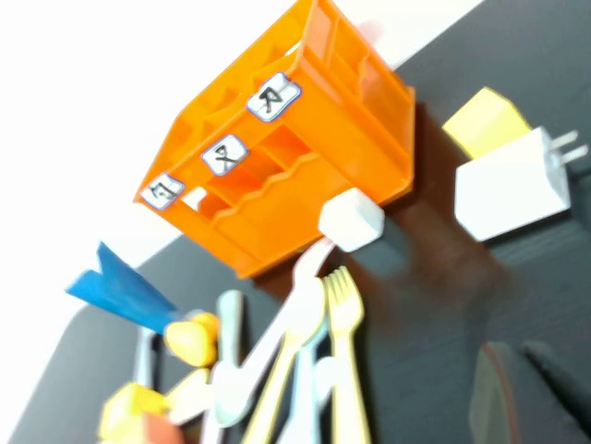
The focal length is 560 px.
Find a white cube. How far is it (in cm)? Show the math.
Position in the image: (352, 219)
Endpoints: (328, 200), (374, 239)
Size in the image = sqrt((374 - 328)^2 + (239 - 200)^2) = 60 px
Actual size: about 4.7 cm
Distance from the camera = focal length * actual size / size in the image = 560 * 4.7 / 60 = 43.9 cm
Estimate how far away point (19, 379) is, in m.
0.909
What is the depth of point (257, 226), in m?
0.480
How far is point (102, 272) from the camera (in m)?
0.494
